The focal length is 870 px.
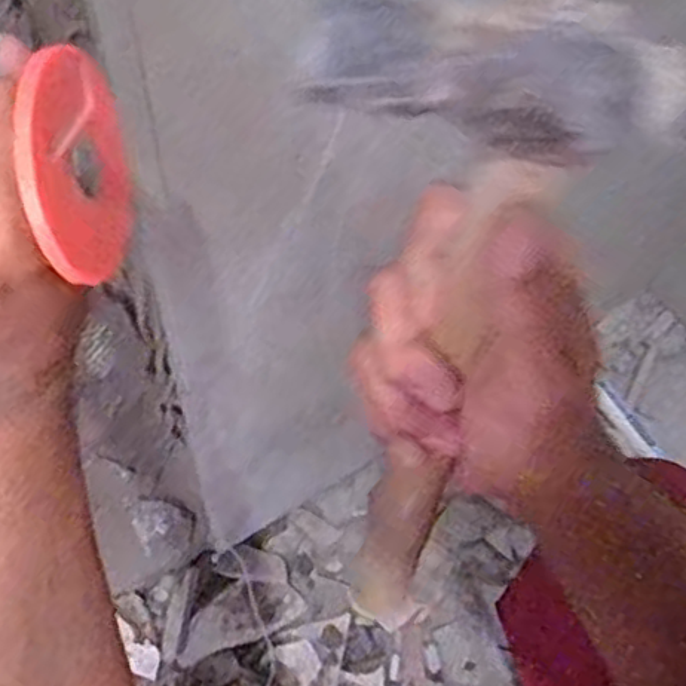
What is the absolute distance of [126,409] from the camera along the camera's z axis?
602 mm

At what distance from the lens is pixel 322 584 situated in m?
0.89

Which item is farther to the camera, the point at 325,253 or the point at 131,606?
the point at 131,606

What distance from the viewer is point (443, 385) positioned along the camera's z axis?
12.21 inches

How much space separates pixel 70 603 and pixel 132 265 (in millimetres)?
224

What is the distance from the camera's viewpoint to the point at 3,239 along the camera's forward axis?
0.25 meters

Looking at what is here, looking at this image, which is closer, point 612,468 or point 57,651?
point 57,651

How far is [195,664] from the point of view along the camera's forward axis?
32.08 inches

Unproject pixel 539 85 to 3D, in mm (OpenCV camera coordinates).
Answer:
(52, -69, 231)

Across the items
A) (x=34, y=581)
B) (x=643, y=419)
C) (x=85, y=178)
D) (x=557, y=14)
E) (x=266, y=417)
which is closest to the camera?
(x=557, y=14)

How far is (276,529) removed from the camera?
92.5cm

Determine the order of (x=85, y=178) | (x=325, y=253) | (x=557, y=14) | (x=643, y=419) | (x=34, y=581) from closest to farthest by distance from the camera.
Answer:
(x=557, y=14) < (x=85, y=178) < (x=34, y=581) < (x=325, y=253) < (x=643, y=419)

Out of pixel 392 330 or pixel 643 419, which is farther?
pixel 643 419

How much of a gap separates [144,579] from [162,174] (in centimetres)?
53.0

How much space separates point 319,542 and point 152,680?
216mm

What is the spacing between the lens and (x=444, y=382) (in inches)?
12.20

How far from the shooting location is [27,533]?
319mm

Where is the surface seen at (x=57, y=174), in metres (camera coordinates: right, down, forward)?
(-0.089, -0.053, 0.263)

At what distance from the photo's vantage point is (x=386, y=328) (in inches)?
12.22

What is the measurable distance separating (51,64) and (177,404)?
40.4 cm

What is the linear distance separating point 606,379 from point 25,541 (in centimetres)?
82.3

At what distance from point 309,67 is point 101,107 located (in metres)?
0.10

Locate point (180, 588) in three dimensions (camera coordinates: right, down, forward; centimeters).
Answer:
(-15.8, 23.7, 84.2)
